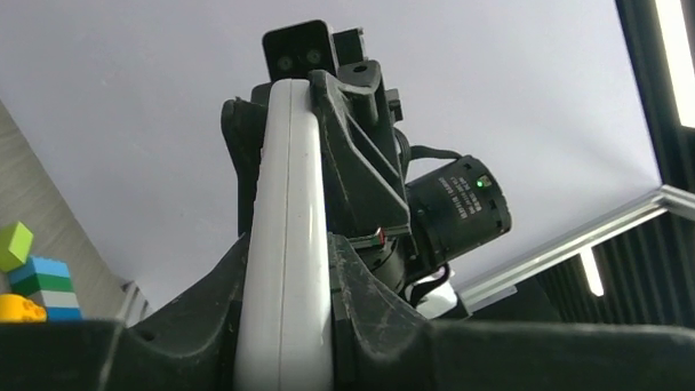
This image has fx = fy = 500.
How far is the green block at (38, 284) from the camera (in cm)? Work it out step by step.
Real size ≈ 6.3 cm
Edges: (12, 288), (71, 280)
Size in the image = √((71 - 12)² + (288 - 280)²) = 60 px
Depth = focal length × real size / size in the image = 500 × 6.3 / 60 = 52.5 cm
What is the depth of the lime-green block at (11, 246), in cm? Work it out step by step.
Real size ≈ 5.5 cm
Edges: (2, 271), (21, 223)
Size in the image = √((21 - 2)² + (271 - 223)²) = 52 px
Depth = focal length × real size / size in the image = 500 × 5.5 / 52 = 52.9 cm
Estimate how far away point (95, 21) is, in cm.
71.0
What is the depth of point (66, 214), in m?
0.73
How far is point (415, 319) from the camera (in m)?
0.08
